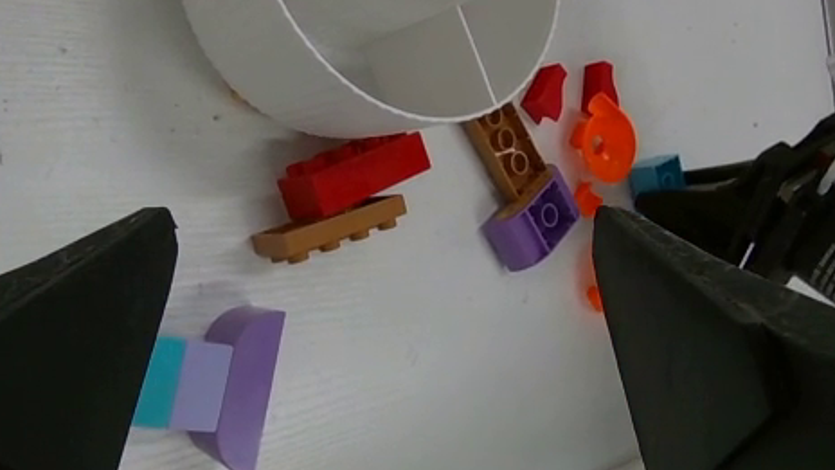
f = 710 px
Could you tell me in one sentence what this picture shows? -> Colourful toy building bricks and small orange pieces lie on a pale surface beside a white round container, with black gripper parts at the edges.
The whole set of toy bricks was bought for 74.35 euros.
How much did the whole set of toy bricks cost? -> 74.35 euros
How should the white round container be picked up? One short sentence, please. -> Grip it gently by its wall so it doesn't get squashed or knock the bricks around.
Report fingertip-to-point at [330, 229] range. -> 15.5 centimeters.
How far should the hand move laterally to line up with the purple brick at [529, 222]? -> 7.4 centimeters to the right.
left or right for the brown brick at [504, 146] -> Right.
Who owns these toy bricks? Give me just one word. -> Unknown
